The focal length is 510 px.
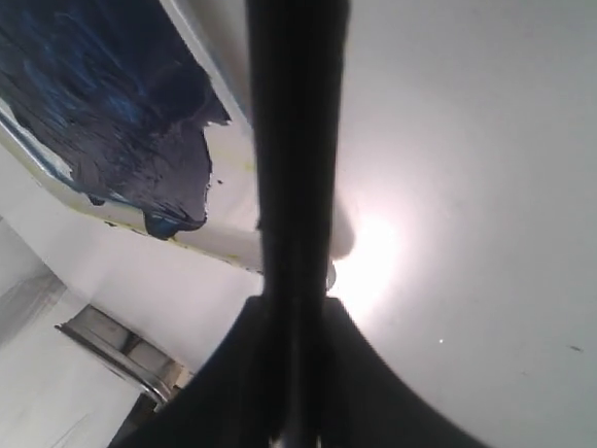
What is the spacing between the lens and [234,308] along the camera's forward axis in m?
0.392

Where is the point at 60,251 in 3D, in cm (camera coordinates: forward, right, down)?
(64.5, -30.3, 3.5)

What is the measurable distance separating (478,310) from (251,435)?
0.150 meters

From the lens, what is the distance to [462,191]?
14.9 centimetres

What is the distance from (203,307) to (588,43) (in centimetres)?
39.3

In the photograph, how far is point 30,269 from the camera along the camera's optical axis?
0.897m

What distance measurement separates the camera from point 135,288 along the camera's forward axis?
55.9cm

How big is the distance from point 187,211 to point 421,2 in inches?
7.57

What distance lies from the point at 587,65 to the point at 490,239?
6.9 centimetres

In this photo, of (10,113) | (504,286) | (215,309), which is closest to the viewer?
(504,286)

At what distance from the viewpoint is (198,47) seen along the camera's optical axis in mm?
141

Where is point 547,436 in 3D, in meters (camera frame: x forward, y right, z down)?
(0.253, 0.119, 0.101)

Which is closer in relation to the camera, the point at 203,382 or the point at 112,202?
the point at 203,382

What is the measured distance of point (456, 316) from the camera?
0.210m

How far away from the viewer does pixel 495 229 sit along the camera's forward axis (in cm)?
15.5

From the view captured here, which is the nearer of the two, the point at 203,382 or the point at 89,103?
the point at 203,382

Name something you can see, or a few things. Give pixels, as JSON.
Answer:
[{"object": "brush", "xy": [294, 129]}]

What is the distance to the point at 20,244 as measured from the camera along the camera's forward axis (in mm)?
839
